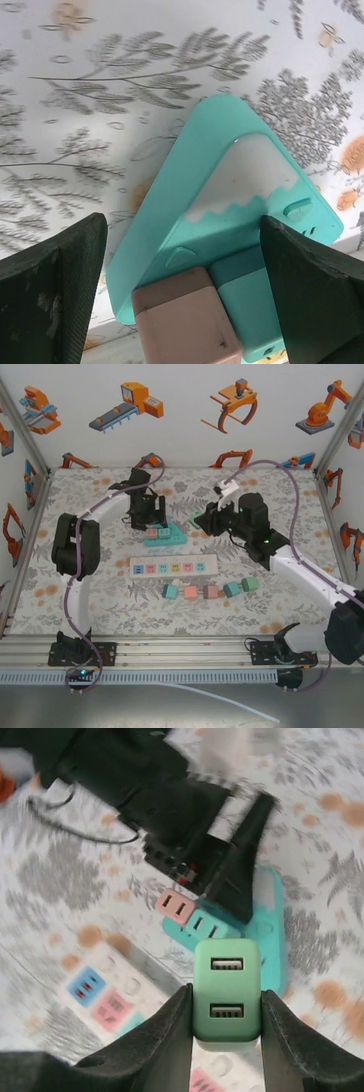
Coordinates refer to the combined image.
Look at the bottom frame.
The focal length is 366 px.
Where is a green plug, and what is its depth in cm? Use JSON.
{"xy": [226, 971], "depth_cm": 13.4}
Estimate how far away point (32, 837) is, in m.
0.548
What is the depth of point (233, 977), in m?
0.133
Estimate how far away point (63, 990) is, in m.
0.394
